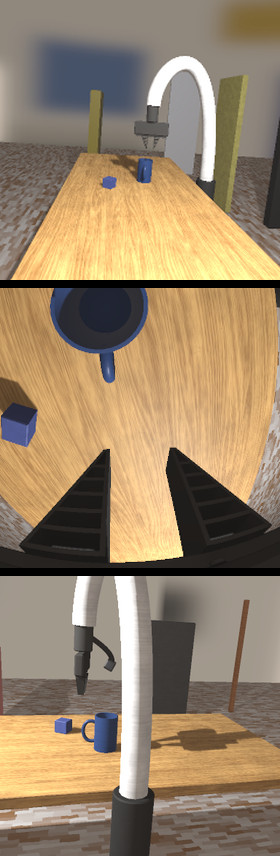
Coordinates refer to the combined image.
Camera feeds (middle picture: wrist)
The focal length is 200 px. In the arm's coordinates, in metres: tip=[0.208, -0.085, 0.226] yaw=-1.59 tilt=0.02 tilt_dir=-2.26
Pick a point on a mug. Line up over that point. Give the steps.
Mug: at (99, 309)
Spot straight below the gripper: (123, 364)
Error right in the image ≈ -0.028 m
Error up in the image ≈ 0.067 m
Image right, in the arm's axes = (cos(yaw), sin(yaw)) = (cos(-1.59), sin(-1.59)) = (-0.019, -1.000)
Image up, in the arm's axes = (-sin(yaw), cos(yaw)) = (1.000, -0.019)
Move = error right × image right + error up × image up = -0.028 × (-0.019, -1.000) + 0.067 × (1.000, -0.019) = (0.068, 0.027) m
Target = tip + move = (0.208, -0.085) + (0.068, 0.027) = (0.276, -0.058) m
Length of the move = √(0.068² + 0.027²) = 0.073 m
Lined up before moving (within 0.02 m)? 0.073 ≥ 0.02, so no
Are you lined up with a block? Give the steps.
Block: at (18, 423)
Spot straight below the gripper: (123, 364)
Error right in the image ≈ -0.135 m
Error up in the image ≈ -0.060 m
Image right, in the arm's axes = (cos(yaw), sin(yaw)) = (cos(-1.59), sin(-1.59)) = (-0.019, -1.000)
Image up, in the arm's axes = (-sin(yaw), cos(yaw)) = (1.000, -0.019)
Move = error right × image right + error up × image up = -0.135 × (-0.019, -1.000) + (-0.060) × (1.000, -0.019) = (-0.057, 0.136) m
Target = tip + move = (0.208, -0.085) + (-0.057, 0.136) = (0.151, 0.051) m
Length of the move = √((-0.057)² + 0.136²) = 0.147 m
Lined up (within 0.02 m)? 0.147 ≥ 0.02, so no
